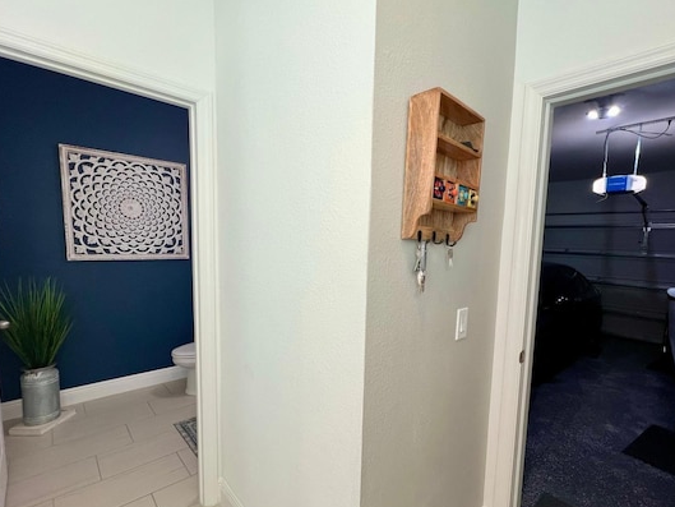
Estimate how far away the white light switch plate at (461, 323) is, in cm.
127.4
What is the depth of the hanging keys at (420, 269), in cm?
102.9
